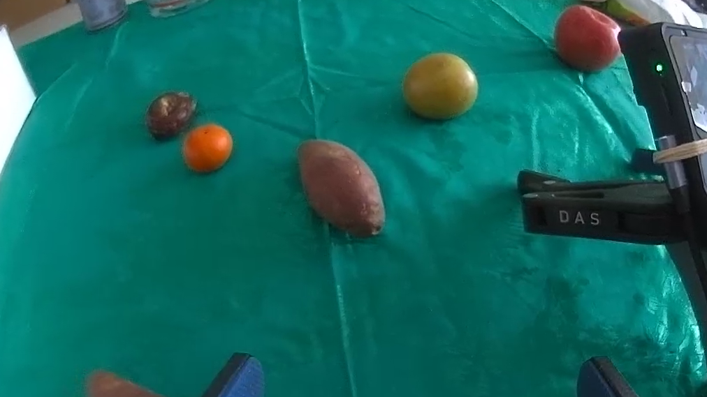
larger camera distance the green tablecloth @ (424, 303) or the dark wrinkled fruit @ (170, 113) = dark wrinkled fruit
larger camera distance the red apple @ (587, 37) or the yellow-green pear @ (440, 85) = red apple
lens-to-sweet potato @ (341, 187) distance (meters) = 0.226
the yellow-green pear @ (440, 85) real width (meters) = 0.054
